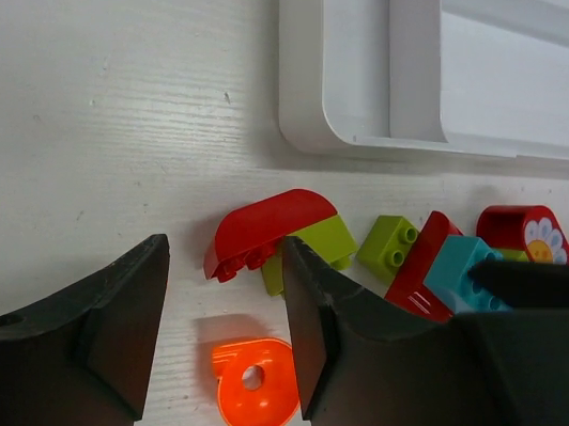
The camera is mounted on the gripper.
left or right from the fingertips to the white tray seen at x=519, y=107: right
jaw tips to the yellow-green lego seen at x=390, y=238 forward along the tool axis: 47 mm
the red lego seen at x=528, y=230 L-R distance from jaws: 184 mm right
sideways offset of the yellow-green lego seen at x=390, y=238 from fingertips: 86 mm right
